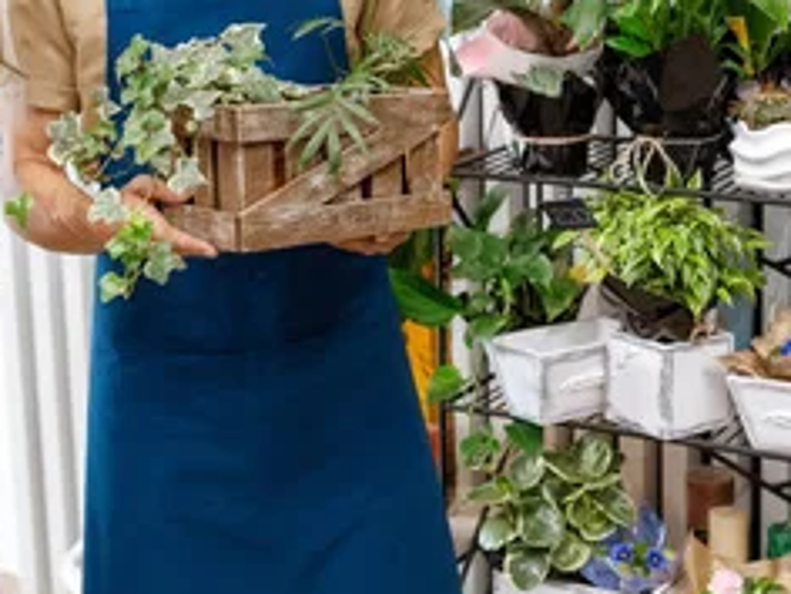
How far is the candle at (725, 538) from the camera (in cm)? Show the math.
Edges: (729, 504), (729, 563)
Actual size ≈ 8.3 cm
Size in pixels = 563 − 504 = 59 px
Focal length ≈ 2030 px
Distance from the camera = focal length × actual size / size in pixels = 2030 × 8.3 / 59 = 285.6 cm
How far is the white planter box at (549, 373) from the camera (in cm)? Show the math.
Edges: (490, 366), (608, 366)
Actual size ≈ 15.9 cm
Size in pixels = 608 − 490 = 118 px
Distance from the camera = focal length × actual size / size in pixels = 2030 × 15.9 / 118 = 273.5 cm
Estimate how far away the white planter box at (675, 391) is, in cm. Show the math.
Edges: (605, 387), (727, 387)
Actual size ≈ 16.0 cm
Size in pixels = 727 − 605 = 122 px
Distance from the camera = focal length × actual size / size in pixels = 2030 × 16.0 / 122 = 266.2 cm
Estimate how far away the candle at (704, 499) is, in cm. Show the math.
Edges: (703, 464), (703, 537)
Actual size ≈ 10.5 cm
Size in pixels = 537 − 464 = 73 px
Distance from the camera = focal length × actual size / size in pixels = 2030 × 10.5 / 73 = 292.0 cm
